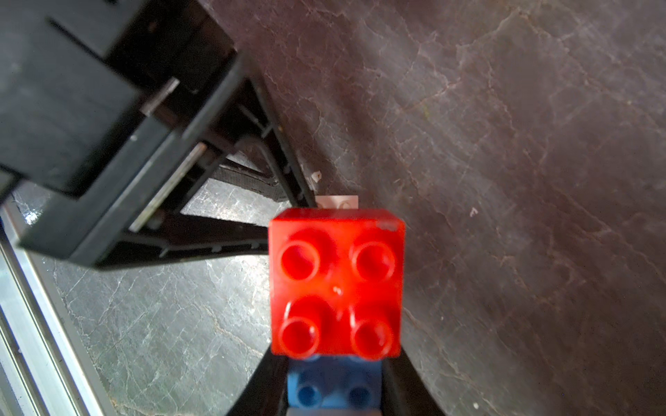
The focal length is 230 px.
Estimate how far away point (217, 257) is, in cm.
8.3
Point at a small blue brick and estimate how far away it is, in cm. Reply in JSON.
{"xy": [327, 382], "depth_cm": 7.4}
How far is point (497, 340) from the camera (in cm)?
14.6
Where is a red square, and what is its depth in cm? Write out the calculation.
Position in the image: (345, 285)
Opposite edges: (270, 283), (402, 284)
Size in the image = √((402 - 270)² + (284 - 283)²) = 132 px
Real size ≈ 3.3 cm
Distance from the camera = focal length × real size / size in the image = 230 × 3.3 / 132 = 5.8 cm
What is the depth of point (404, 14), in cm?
15.8
